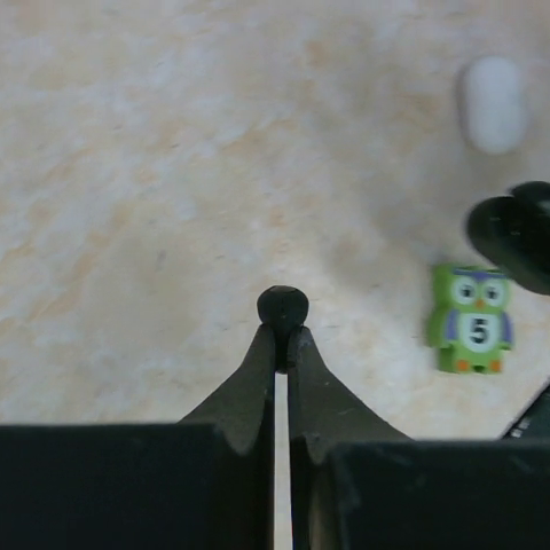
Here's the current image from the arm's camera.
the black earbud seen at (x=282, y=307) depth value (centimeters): 14
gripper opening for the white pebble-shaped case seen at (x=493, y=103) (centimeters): 4
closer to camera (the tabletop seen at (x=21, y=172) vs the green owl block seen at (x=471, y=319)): tabletop
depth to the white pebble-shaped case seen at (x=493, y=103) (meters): 0.33
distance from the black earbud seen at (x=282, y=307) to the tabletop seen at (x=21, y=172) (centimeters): 19
